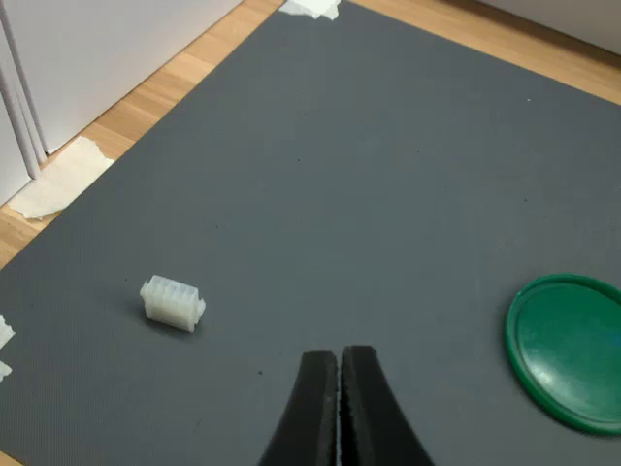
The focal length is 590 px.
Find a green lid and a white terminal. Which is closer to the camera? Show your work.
Green lid: at (568, 352), depth ≈ 30.3 cm
White terminal: at (173, 304), depth ≈ 27.5 cm
Compare the depths: 27.5 < 30.3
Answer: white terminal
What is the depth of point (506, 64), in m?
0.450
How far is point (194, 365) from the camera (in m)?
0.279
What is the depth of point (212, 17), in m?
0.447
